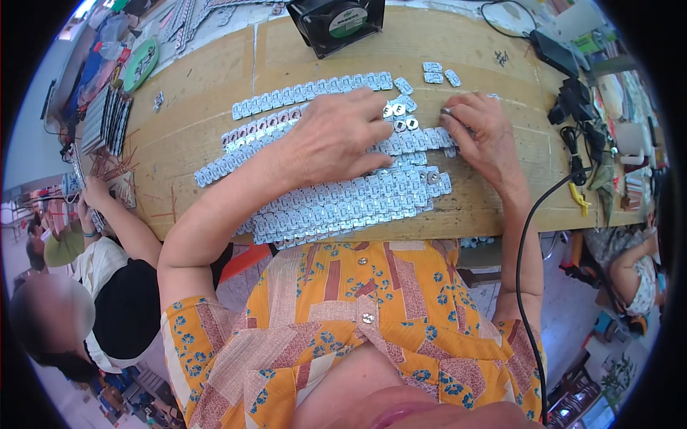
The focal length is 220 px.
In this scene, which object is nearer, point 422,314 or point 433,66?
point 422,314

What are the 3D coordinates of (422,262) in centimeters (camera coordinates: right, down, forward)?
(10.7, 5.1, 27.3)

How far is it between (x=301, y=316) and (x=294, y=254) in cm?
12.6

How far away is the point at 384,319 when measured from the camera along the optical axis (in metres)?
0.21

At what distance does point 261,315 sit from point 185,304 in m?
0.10

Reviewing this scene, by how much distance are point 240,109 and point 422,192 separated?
304mm

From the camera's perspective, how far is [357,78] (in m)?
0.27

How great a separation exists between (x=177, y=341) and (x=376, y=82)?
413 millimetres

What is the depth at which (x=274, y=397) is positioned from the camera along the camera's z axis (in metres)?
0.13

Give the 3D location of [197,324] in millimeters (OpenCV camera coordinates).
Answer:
(-161, 113, 191)

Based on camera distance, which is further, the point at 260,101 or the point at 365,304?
the point at 260,101

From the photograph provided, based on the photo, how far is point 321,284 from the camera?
0.25m

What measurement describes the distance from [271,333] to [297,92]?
319 millimetres

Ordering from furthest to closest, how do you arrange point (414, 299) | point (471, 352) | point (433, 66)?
point (433, 66), point (414, 299), point (471, 352)

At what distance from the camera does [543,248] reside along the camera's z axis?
974mm

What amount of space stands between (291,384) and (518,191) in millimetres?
316

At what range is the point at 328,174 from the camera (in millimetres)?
216

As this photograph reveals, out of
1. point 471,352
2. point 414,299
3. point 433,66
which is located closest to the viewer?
point 471,352

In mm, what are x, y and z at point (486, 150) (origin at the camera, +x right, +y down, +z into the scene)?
(163, -82, 197)

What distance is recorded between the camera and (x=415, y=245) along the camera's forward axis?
300 millimetres

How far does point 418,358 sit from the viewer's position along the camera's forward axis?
5.59 inches

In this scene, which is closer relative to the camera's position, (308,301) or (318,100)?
(318,100)

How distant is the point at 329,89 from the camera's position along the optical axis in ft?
0.90
